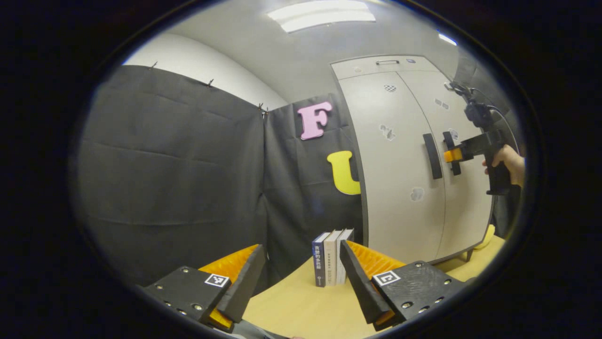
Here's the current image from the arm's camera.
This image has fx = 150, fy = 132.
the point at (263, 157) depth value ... 120.6 centimeters.
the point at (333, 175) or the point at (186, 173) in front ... The point at (186, 173).
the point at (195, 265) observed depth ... 49.2 centimeters.
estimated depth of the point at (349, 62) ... 51.7 centimeters.
